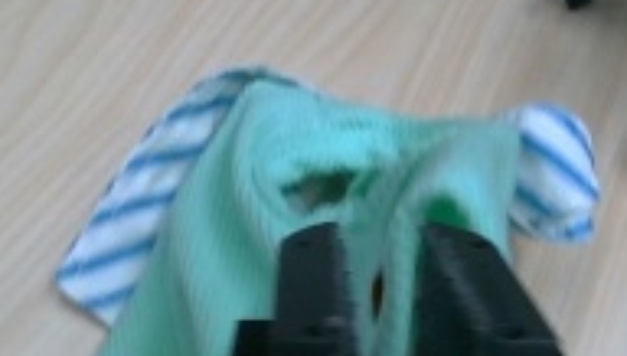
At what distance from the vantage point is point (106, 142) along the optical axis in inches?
10.17

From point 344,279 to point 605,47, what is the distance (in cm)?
26.9

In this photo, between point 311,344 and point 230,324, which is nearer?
point 311,344

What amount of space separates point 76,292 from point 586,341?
0.164 metres

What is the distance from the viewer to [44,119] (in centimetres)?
26.2

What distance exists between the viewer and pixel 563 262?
0.246 meters

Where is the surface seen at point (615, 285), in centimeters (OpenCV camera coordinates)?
(10.5, 3.8, 24.2)

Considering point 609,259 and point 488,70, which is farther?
point 488,70

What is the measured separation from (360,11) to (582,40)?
101mm

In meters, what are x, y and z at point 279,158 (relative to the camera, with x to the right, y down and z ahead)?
(-0.010, -0.006, 0.219)

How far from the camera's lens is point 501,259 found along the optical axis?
100 millimetres

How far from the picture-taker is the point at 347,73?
294 mm

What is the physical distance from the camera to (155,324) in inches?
8.08

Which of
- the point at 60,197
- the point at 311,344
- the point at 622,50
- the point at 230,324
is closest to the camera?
the point at 311,344

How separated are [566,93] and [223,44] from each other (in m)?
0.144

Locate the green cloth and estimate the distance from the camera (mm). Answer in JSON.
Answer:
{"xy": [282, 174], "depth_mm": 216}

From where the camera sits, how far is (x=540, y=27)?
0.326 m

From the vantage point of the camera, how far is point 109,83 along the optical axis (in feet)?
0.906
